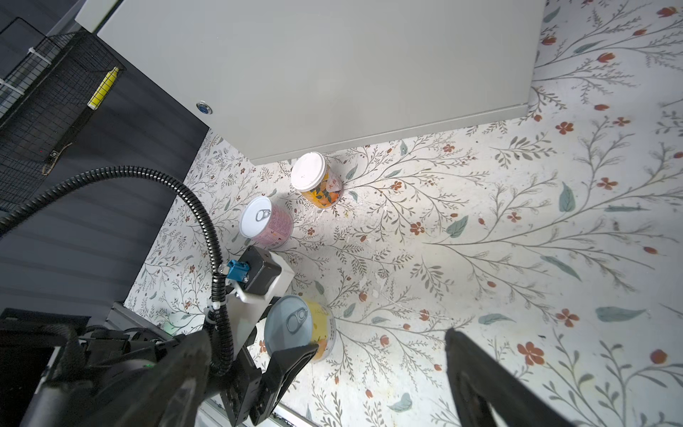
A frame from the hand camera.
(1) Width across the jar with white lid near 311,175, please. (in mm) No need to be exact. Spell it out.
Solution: Fifty-nine millimetres
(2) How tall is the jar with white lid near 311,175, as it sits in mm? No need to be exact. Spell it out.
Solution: Seventy-four millimetres
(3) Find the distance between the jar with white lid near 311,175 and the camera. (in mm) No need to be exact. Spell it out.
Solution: Three hundred seventy-four millimetres
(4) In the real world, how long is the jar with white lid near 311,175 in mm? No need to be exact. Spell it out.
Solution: Ninety-four millimetres
